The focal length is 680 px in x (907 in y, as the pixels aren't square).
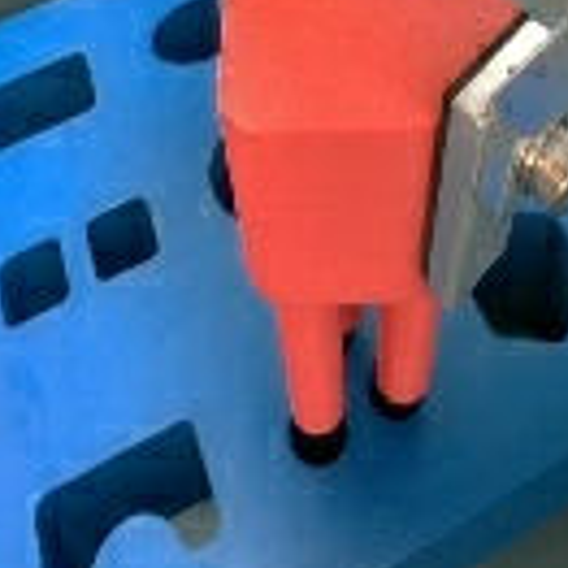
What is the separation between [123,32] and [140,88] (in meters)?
0.029

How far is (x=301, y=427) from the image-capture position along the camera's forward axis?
19.1cm

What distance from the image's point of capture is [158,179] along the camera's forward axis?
0.256 m

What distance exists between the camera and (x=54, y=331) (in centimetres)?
23.2

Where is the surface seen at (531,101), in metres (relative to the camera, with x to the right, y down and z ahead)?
(0.038, -0.021, 0.102)

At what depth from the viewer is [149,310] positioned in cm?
23.2

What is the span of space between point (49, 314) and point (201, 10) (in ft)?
0.419

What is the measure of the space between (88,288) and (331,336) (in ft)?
0.356

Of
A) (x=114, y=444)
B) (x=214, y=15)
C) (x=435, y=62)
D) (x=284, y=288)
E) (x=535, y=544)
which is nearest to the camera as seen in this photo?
(x=435, y=62)

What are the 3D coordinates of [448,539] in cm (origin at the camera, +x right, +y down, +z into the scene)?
(4.8, 5.6, 19.5)

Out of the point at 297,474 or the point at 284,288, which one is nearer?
the point at 284,288

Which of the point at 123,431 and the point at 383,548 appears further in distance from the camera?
the point at 123,431

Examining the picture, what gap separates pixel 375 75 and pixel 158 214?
0.146 metres

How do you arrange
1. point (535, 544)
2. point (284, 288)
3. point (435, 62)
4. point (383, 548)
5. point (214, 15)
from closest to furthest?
point (435, 62)
point (284, 288)
point (383, 548)
point (535, 544)
point (214, 15)

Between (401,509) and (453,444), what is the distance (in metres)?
0.022

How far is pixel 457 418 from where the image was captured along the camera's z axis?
0.668ft

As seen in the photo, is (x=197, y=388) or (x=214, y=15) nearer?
(x=197, y=388)

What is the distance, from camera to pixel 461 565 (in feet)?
0.731

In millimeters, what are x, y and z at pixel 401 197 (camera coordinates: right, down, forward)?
(21, -12, 121)

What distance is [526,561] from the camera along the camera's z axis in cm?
23.2

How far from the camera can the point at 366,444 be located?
0.203 metres

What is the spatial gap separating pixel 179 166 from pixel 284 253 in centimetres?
13.3

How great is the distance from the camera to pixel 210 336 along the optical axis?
8.85 inches
